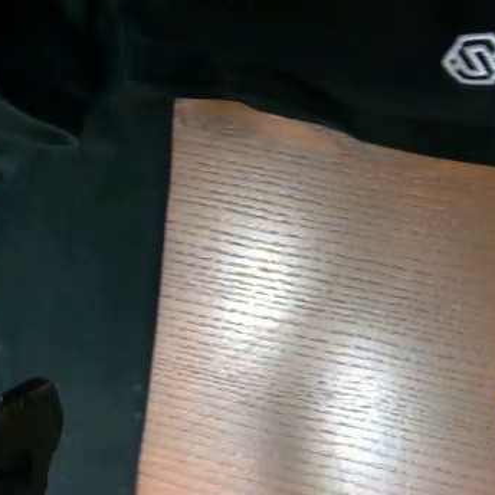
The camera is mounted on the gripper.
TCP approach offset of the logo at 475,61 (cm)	9
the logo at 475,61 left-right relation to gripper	right
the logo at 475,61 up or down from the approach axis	up
